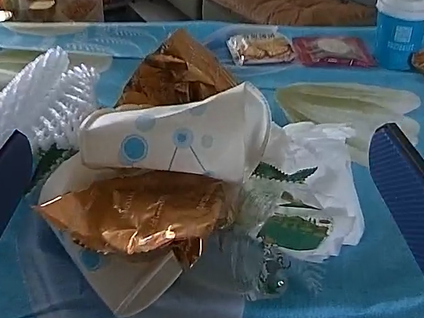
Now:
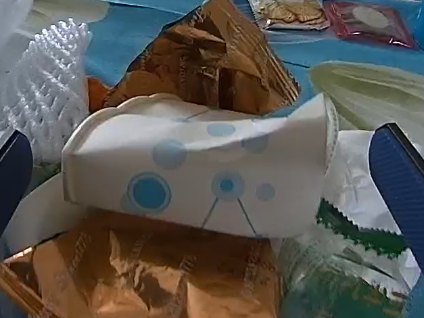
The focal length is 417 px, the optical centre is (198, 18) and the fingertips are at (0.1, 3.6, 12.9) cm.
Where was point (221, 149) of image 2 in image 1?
[177, 115]
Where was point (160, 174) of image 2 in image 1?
[140, 135]
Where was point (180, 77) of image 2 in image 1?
[162, 95]
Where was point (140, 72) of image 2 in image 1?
[132, 92]
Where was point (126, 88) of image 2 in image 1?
[123, 103]
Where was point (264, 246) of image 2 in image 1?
[216, 187]
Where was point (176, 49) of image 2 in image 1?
[155, 72]
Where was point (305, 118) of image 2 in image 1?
[230, 92]
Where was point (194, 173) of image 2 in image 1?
[161, 132]
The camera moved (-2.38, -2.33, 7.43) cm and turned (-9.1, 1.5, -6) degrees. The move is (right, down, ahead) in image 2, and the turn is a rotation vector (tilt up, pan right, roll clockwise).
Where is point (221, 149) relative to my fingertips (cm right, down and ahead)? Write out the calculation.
Match in image 1: (177, 115)
Lens distortion: small
With the camera's turn undone = (177, 115) rotated by (9.1, -1.5, 6) degrees = (160, 44)
Parallax in y = 44 - 149 = -105 px
Pixels from centre = 44 - 18 = 26 px
Depth = (focal length * move down - pixels from centre * move ahead) / parallax = (417 * (-2.33) - 26 * 7.43) / (-105) = (-971.61 - 193.18) / (-105) = -1164.79 / (-105) = 11.1 cm
Right of the camera = (x - centre x) * depth / focal length = (221 - 198) * 11.1 / 417 = 0.6 cm
Down from the camera = (y - centre y) * depth / focal length = (149 - 18) * 11.1 / 417 = 3.5 cm
Offset = (right, down, depth) - fingertips = (0.6, 3.5, 11.1) - (0.1, 3.6, 12.9) = (0.5, -0.1, -1.8) cm
Would closing now pinch that exact spot? yes
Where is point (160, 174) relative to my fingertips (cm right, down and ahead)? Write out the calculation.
Match in image 1: (140, 135)
Lens distortion: small
With the camera's turn undone = (140, 135) rotated by (9.1, -1.5, 6) degrees = (123, 59)
Parallax in y = 59 - 174 = -115 px
Pixels from centre = 59 - 18 = 41 px
Depth = (focal length * move down - pixels from centre * move ahead) / parallax = (417 * (-2.33) - 41 * 7.43) / (-115) = (-971.61 - 304.63) / (-115) = -1276.24 / (-115) = 11.1 cm
Right of the camera ≈ -1.1 cm
Down from the camera ≈ 4.4 cm
Offset = (right, down, depth) - fingertips = (-1.1, 4.4, 11.1) - (0.1, 3.6, 12.9) = (-1.2, 0.8, -1.8) cm
Would closing now pinch that exact spot? yes
